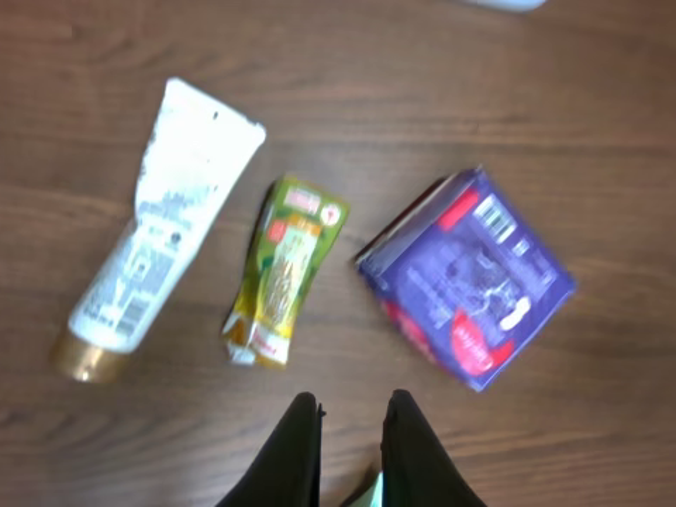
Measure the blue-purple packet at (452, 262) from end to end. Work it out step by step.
Physical size ≈ 13.8 cm
Endpoints: (405, 210), (525, 343)
Size in pixels = √((525 - 405)² + (343 - 210)²) = 179 px
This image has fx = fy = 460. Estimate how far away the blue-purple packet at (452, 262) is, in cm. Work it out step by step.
Distance = focal length × physical size / size in pixels = 460 × 13.8 / 179 = 35.5 cm
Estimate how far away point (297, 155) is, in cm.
36.7
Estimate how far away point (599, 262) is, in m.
0.430
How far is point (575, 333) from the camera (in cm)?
42.7
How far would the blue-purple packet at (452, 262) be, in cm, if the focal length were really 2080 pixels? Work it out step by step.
Distance = focal length × physical size / size in pixels = 2080 × 13.8 / 179 = 160.4 cm
